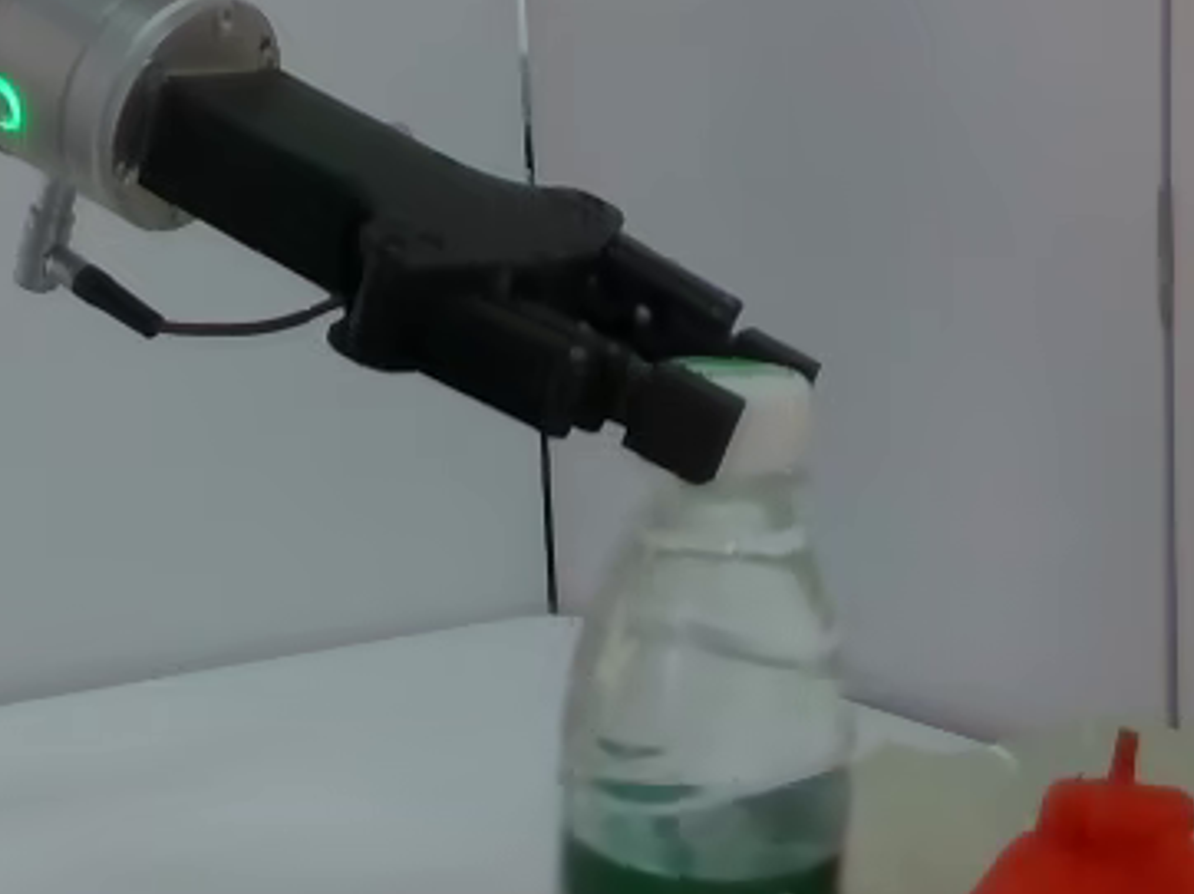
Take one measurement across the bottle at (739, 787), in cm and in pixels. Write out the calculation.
True size ≈ 5.5 cm
Edge pixels: (564, 781), (844, 791)
Apparent size = √((844 − 564)² + (791 − 781)²) = 280 px
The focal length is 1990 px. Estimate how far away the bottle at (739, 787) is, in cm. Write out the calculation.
Distance = focal length × true size ÷ apparent size = 1990 × 5.5 ÷ 280 = 39.1 cm
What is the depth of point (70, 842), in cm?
71.2
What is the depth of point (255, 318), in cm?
95.1
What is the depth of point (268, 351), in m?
0.954
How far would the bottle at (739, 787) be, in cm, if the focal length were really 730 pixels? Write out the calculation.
Distance = focal length × true size ÷ apparent size = 730 × 5.5 ÷ 280 = 14.3 cm
